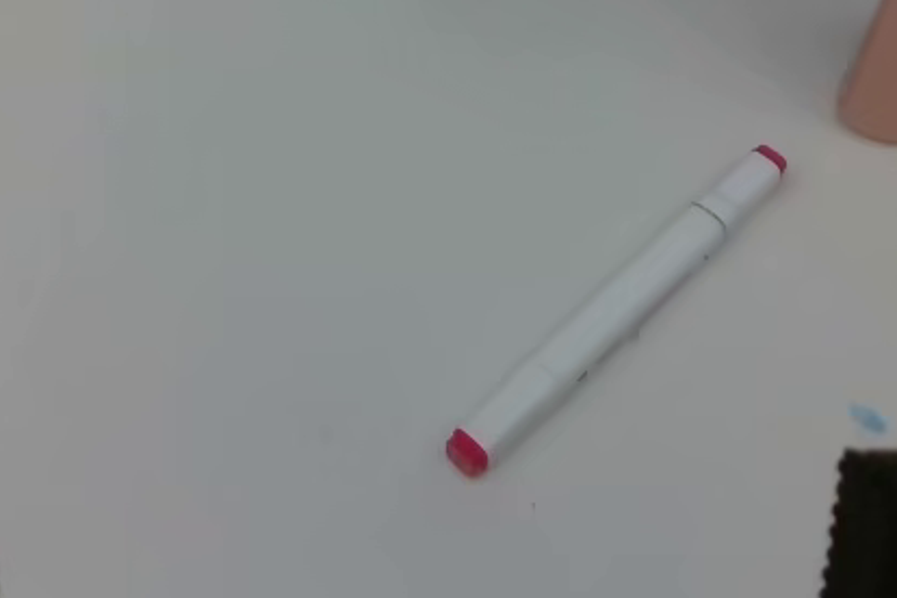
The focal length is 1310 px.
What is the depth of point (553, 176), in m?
0.461
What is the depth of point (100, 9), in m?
0.511
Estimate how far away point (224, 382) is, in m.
0.417
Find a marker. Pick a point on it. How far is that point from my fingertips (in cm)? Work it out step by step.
Where the fingertips would meet: pixel (409, 499), depth ≈ 12.4 cm
Marker: pixel (625, 302), depth ≈ 42.1 cm
Forward = object depth - fingertip depth = 42.1 - 12.4 = 29.7 cm
Right of the fingertips ≈ 7.7 cm
Down from the fingertips ≈ 0.9 cm
Straight-line distance = sqrt(forward^2 + right^2 + down^2) = sqrt(29.7^2 + 7.7^2 + 0.9^2) = 30.7 cm
